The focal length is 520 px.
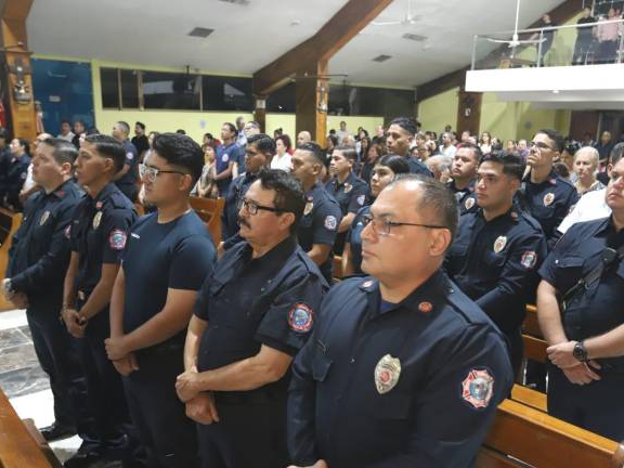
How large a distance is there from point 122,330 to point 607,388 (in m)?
1.82

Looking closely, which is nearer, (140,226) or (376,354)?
(376,354)

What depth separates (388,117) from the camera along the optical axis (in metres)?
16.9

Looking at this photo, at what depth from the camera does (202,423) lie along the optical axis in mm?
1744

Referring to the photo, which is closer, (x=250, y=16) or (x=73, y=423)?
(x=73, y=423)

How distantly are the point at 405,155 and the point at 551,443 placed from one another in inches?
124

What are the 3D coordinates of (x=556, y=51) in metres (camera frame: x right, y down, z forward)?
(4.63, -3.46, 9.93)

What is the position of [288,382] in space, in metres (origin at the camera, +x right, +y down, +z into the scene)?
(-0.08, 0.49, 1.74)

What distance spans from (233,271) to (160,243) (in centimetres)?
38

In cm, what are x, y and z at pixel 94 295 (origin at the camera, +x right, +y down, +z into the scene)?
(-94, 26, 227)

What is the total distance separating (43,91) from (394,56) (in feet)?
29.0

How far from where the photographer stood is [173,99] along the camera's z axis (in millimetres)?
12522

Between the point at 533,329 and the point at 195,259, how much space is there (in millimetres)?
1755

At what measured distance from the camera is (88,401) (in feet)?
8.15

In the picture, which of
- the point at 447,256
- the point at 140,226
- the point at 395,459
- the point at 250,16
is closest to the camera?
the point at 395,459

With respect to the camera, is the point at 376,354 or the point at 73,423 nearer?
the point at 376,354

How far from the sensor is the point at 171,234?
1.96 metres

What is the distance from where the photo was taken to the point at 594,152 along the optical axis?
390cm

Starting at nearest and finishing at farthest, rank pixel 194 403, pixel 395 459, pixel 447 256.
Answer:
pixel 395 459 < pixel 194 403 < pixel 447 256

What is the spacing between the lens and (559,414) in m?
1.99

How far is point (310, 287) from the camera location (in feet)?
5.42

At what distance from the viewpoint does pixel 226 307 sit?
1711 mm

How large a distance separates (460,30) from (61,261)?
1312 centimetres
